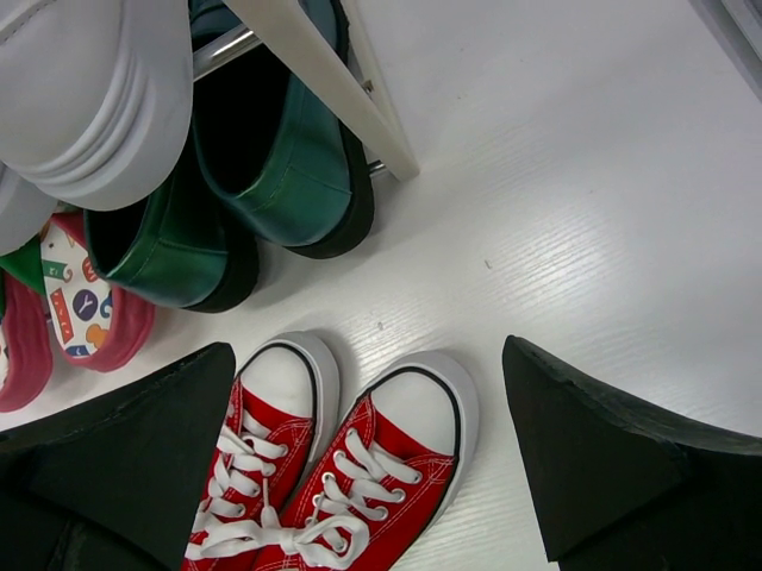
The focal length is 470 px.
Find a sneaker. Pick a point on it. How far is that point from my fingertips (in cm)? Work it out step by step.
Where the fingertips would meet: at (366, 349), depth ≈ 14.9 cm
Sneaker: at (393, 469), depth ≈ 29.2 cm
Ahead = object depth - fingertip depth = 29.2 - 14.9 = 14.3 cm
Right of the fingertips ≈ 1.2 cm
Down from the fingertips ≈ 9.3 cm
Straight-line distance = √(ahead² + right² + down²) = √(14.3² + 1.2² + 9.3²) = 17.1 cm
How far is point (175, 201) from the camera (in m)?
0.286
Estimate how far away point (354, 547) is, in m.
0.257
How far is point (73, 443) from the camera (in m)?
0.073
